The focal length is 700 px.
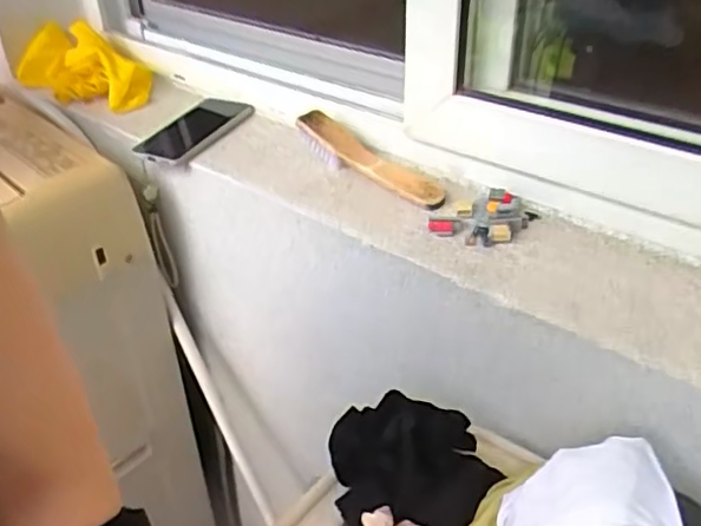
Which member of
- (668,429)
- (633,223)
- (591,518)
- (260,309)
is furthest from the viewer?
(260,309)

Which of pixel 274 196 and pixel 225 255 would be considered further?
pixel 225 255

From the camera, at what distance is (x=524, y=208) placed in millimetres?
686

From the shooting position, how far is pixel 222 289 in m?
0.916

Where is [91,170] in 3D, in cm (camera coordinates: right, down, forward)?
(-30.8, -11.0, 83.0)

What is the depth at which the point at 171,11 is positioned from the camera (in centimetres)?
101.9

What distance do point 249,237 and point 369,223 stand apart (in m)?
0.176

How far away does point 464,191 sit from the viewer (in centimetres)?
74.0

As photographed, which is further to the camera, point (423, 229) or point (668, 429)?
point (423, 229)

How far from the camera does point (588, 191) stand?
0.634 meters

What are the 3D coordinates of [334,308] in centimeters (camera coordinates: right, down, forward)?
(-1.8, 5.0, 76.8)

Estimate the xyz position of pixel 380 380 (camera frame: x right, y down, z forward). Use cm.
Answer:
(3.3, 12.9, 76.9)

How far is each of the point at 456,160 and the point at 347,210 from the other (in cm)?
12.5

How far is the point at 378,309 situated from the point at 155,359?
39.5 cm

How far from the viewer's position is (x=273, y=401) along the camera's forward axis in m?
0.936

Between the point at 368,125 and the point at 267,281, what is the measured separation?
0.221 meters

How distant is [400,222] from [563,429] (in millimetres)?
249

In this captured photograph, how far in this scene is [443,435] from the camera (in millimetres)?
603

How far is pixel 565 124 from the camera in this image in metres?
0.622

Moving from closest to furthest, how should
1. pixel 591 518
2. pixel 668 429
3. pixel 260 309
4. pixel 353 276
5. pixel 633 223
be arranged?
pixel 591 518
pixel 668 429
pixel 633 223
pixel 353 276
pixel 260 309

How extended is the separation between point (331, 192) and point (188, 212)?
0.737 ft

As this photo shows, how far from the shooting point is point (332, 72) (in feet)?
2.808

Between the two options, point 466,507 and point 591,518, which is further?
point 466,507
